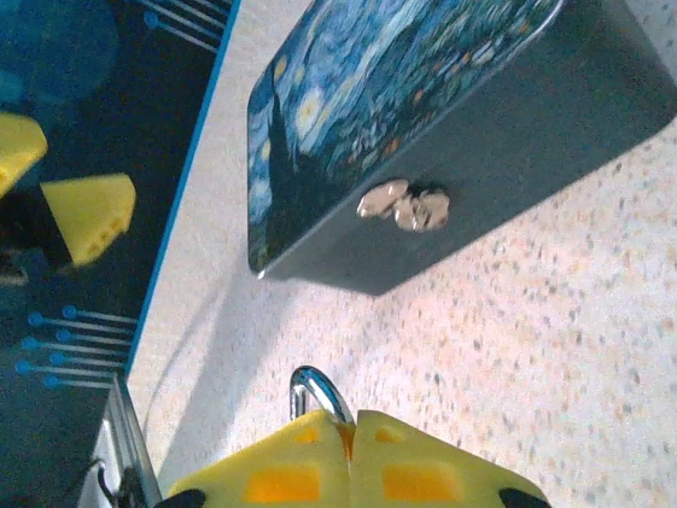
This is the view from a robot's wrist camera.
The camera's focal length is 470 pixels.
Q: Please compare the spot at (381, 38) and the spot at (362, 366) and say which is nearer to the camera.
A: The spot at (381, 38).
Q: How far does the camera sit from the spot at (338, 428) (mm)?
A: 82 mm.
Q: How far back from the lens is the spot at (264, 465) (mm)?
A: 71 mm.
Q: Quick one: depth of the spot at (272, 267) (mm)?
A: 212 mm.
Q: Measure how much further back the spot at (40, 320) is relative to the spot at (412, 322). In mm, please.
A: 429 mm.
Q: How much distance lies between the spot at (272, 267) and the spot at (381, 38), point to point (mm)?
A: 104 mm.
